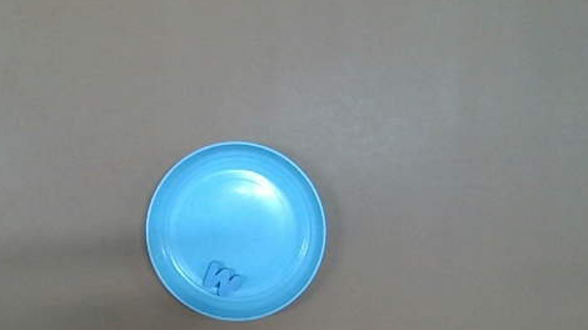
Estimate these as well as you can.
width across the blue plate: 19.7 cm
